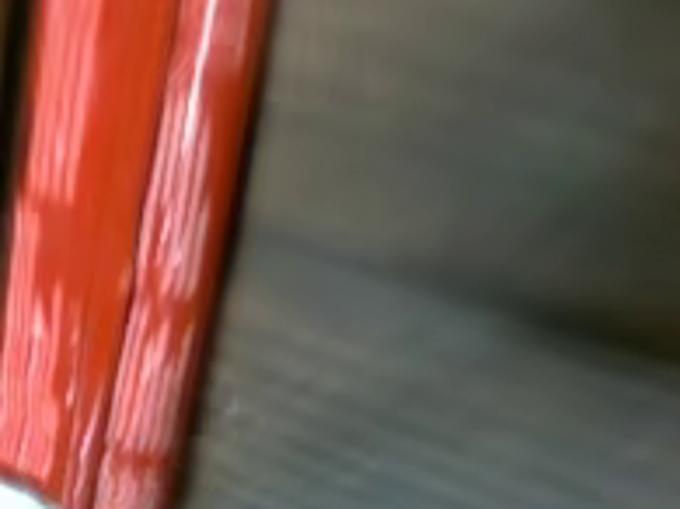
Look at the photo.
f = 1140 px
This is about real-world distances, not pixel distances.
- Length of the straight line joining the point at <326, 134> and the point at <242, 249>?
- Around 18 mm, point to point.
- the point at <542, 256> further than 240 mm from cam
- nope
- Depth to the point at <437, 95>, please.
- 132 mm.
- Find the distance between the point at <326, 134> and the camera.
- It's about 136 mm away.
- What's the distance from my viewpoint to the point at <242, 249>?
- Its depth is about 141 mm.
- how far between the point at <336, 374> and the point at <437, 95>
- Estimated: 35 mm.
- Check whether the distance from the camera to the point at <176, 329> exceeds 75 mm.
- yep
